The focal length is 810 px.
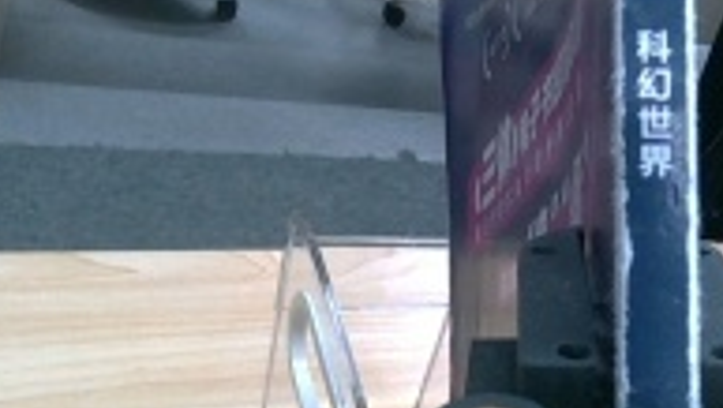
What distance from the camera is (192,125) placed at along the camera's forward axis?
5.627ft

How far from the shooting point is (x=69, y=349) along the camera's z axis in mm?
427

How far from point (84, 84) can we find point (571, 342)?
1780 mm

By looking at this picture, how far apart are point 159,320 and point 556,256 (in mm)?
376

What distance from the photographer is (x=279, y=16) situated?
7.164 ft

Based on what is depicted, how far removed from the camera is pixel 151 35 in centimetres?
196.9

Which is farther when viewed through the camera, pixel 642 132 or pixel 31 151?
pixel 31 151

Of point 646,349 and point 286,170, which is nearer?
point 646,349

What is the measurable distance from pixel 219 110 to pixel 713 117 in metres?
1.057

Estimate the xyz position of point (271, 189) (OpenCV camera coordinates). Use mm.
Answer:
(-161, -26, 1607)

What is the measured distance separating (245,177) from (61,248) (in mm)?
364

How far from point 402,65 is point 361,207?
0.638 metres

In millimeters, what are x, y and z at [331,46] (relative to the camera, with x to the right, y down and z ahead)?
(-63, -392, 2112)

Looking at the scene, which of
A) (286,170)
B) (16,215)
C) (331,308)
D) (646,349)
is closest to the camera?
(646,349)

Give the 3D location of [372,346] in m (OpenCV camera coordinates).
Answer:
(0.008, 0.081, 0.464)

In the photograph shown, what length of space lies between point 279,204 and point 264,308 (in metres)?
1.104

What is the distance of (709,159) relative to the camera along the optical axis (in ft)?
5.674

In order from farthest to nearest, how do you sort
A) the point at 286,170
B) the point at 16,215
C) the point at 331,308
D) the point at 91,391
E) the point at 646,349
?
the point at 286,170 > the point at 16,215 > the point at 91,391 > the point at 331,308 > the point at 646,349

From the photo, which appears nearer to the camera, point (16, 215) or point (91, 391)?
point (91, 391)

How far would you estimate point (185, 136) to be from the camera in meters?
1.681

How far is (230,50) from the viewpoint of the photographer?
1.984 metres

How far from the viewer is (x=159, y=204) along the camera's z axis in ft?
4.933

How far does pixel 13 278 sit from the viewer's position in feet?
1.505
